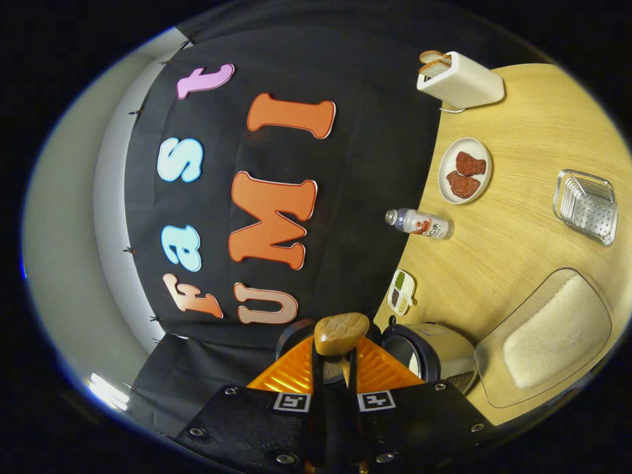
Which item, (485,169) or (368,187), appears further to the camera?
(368,187)

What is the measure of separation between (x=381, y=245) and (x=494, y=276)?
1.612ft

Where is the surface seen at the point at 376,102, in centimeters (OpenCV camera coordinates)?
(19.5, -53.1, 56.3)

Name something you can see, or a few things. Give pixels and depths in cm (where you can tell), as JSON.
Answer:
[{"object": "wooden spoon", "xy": [339, 332], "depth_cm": 10.3}, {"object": "metal chopstick holder", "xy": [586, 205]}, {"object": "small dish", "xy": [401, 290], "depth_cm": 71.3}, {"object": "cooker", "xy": [436, 342], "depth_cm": 27.7}, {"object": "lying-looking bottle", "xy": [419, 224], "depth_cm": 47.8}, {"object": "white toaster", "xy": [459, 79]}]

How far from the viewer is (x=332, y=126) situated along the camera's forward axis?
0.614m

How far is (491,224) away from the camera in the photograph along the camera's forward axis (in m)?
0.340

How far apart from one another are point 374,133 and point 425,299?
0.644 metres

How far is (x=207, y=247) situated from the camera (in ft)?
2.642

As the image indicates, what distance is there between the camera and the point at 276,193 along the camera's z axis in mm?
714

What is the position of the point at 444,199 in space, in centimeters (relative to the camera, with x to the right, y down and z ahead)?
(38.7, -13.1, 54.1)

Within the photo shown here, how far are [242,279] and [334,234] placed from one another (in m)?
0.459

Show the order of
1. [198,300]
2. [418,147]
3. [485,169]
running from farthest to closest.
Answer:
[198,300] > [418,147] > [485,169]

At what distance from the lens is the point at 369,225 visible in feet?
2.479

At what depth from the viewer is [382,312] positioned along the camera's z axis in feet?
2.846

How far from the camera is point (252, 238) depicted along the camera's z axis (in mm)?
780

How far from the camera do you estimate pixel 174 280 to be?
2.906 ft

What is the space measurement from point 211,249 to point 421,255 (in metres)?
0.814

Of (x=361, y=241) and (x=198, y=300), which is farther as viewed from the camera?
(x=198, y=300)
